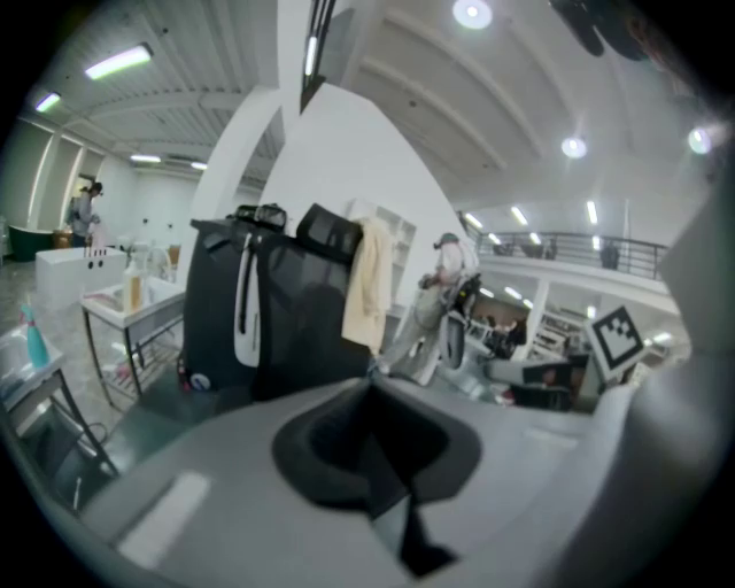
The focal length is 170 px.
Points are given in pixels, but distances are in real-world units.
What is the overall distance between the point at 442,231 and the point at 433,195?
62.7 centimetres

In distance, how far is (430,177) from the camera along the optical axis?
8.192ft

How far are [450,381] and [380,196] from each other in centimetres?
281.7

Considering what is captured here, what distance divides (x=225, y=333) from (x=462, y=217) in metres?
6.841

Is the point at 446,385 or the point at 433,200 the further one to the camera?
the point at 433,200

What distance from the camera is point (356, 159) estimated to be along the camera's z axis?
2063mm

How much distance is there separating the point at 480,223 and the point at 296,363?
22.432 ft

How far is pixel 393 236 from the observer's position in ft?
7.736

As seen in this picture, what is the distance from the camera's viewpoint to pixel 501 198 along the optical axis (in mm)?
4397

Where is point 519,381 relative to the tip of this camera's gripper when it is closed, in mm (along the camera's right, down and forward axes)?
(150, 38, 25)

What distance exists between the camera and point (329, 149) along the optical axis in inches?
75.45

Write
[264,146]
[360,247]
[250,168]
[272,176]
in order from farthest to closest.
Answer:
[250,168] → [264,146] → [272,176] → [360,247]

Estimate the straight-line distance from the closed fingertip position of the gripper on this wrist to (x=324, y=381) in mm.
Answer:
605

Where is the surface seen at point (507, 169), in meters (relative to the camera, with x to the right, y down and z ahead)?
(4.440, -4.001, 3.909)

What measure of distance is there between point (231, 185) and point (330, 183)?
1.293 m

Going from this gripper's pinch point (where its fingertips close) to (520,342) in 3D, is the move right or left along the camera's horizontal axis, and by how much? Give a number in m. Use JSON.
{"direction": "right", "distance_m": 3.173}

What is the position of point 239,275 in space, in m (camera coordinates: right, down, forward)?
(-0.684, -0.102, 0.793)

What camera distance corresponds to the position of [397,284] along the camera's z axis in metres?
2.637

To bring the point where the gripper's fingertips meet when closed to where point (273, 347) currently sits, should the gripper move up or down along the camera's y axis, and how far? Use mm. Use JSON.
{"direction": "down", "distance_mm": 113}

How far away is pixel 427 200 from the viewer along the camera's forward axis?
100.76 inches

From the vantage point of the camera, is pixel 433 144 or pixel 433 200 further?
pixel 433 144

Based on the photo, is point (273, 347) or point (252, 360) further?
point (252, 360)

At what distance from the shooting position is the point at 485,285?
5.596 metres

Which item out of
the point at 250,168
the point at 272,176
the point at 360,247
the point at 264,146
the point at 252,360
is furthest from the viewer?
the point at 250,168

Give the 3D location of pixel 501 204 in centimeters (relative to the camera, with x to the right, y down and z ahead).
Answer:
(433.2, -291.0, 444.1)

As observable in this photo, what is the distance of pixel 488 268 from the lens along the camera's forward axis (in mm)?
4821

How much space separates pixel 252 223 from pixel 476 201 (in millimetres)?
6585
